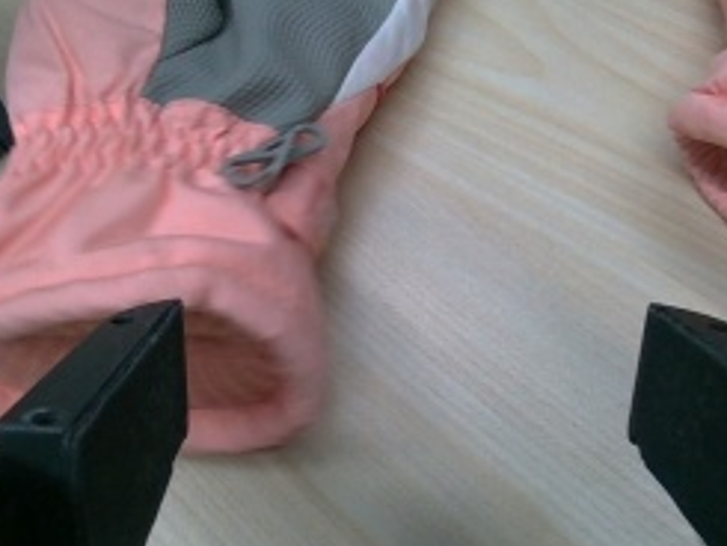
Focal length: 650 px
The camera sees the surface at (461,31) at a depth of 0.208m.
Of the surface at (304,482) and the surface at (675,161), the more distant from the viewpoint is the surface at (675,161).
The surface at (473,51) is farther from the camera than the surface at (675,194) by 0.032m.
The image puts the surface at (645,301) at a depth of 0.156m.
